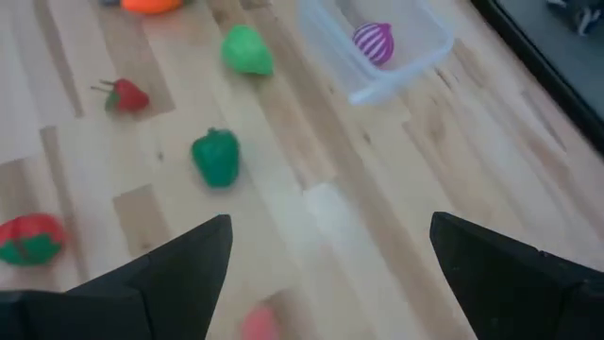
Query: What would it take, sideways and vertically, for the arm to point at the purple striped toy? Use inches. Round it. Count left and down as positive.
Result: [-3, -3]
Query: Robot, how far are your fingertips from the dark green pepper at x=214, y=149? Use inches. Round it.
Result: 8
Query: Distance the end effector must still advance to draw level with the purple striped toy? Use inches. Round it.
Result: 12
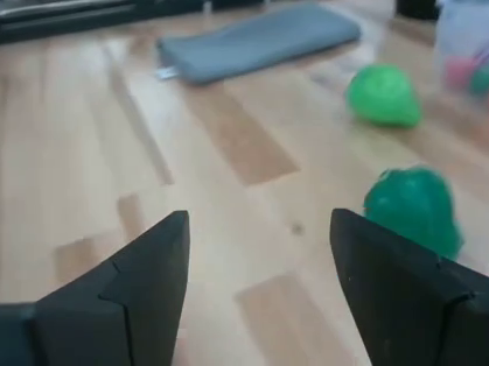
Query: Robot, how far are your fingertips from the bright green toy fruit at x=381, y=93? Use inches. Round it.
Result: 9
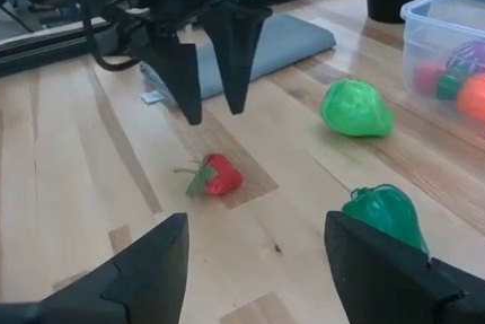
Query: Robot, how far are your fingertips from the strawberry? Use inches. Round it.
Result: 7
